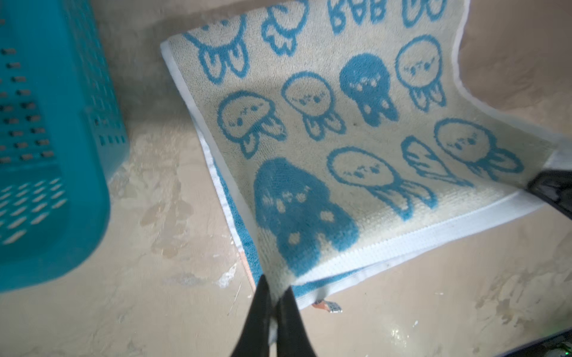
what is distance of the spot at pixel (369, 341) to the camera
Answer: Somewhere near 10.4 inches.
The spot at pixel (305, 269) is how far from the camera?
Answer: Around 3.5 inches.
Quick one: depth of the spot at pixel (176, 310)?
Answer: Depth: 8.3 inches.
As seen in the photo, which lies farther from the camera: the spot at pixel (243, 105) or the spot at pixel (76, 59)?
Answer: The spot at pixel (243, 105) is the farther one.
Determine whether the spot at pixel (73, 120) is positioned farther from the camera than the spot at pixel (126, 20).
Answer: no
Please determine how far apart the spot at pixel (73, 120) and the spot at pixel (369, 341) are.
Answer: Somewhere around 14.0 inches.
